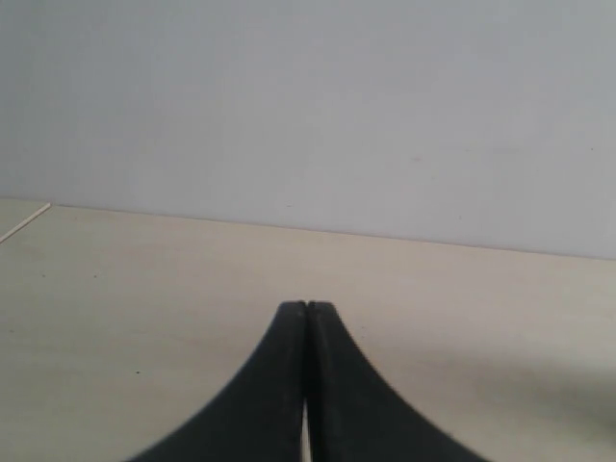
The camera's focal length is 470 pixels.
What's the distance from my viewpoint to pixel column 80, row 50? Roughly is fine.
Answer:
24 in
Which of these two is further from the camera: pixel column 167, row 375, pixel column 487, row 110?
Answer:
Pixel column 487, row 110
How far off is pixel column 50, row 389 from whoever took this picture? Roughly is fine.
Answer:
15 in
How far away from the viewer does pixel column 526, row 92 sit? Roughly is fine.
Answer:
24 in
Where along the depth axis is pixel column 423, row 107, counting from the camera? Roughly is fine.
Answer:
24 in
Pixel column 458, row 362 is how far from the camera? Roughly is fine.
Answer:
18 in
